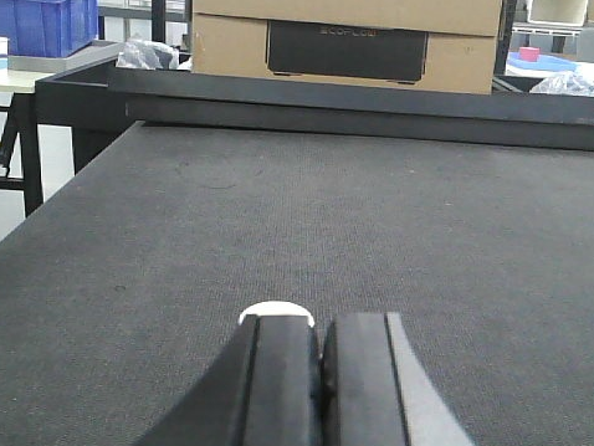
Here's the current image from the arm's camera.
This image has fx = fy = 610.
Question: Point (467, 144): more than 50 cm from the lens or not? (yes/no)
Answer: yes

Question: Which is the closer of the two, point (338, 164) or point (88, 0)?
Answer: Point (338, 164) is nearer the lens.

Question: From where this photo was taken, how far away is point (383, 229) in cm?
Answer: Maybe 60.3 cm.

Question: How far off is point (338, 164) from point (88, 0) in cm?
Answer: Approximately 105.1 cm.

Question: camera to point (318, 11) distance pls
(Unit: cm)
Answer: Around 87.6 cm.

